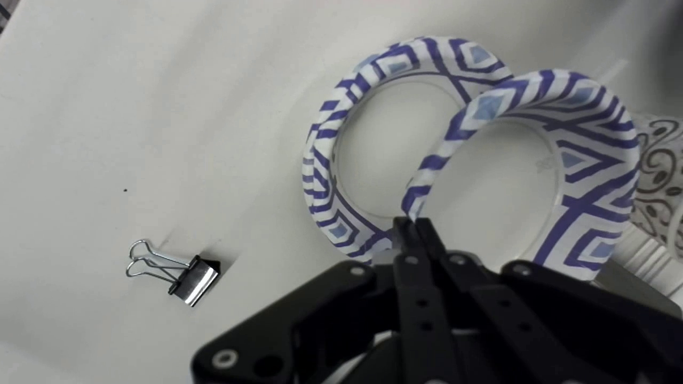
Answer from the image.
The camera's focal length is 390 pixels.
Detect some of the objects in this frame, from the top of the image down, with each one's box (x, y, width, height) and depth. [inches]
brown patterned paper cup: [631, 113, 52, 148], 9.0 in
black binder clip: [126, 239, 94, 68], 10.5 in

